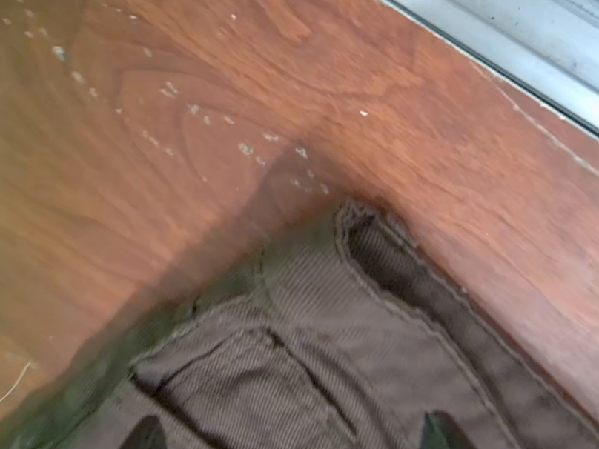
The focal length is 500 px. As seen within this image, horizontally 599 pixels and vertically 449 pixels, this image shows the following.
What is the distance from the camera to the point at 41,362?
21.7cm

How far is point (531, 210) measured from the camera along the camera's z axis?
0.156m

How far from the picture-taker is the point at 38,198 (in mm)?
194

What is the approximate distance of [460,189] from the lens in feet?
0.519

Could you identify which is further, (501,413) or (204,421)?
(204,421)

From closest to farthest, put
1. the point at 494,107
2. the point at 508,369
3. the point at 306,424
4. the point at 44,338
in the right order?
the point at 494,107
the point at 508,369
the point at 306,424
the point at 44,338

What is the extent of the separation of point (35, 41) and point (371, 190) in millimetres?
130

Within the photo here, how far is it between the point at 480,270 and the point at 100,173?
0.138 metres

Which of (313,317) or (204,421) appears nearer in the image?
(313,317)

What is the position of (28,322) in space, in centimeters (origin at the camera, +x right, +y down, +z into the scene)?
(-11.2, 3.7, 21.3)

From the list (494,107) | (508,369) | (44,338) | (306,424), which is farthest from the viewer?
(44,338)

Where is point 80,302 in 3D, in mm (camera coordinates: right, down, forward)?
(-88, 28, 204)

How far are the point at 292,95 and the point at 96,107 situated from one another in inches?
2.89

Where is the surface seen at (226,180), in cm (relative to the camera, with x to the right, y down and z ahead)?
(-2.6, -1.5, 17.5)

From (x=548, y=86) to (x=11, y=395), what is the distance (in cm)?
24.4

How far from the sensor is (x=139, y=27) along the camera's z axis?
0.165m

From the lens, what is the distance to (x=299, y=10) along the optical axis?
0.152 m

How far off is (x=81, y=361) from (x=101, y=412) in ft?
0.088

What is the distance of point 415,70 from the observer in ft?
0.493

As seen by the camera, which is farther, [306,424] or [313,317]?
[306,424]

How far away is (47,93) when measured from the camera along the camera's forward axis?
180 millimetres

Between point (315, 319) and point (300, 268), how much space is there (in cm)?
1.7

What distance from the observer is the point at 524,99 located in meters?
0.146
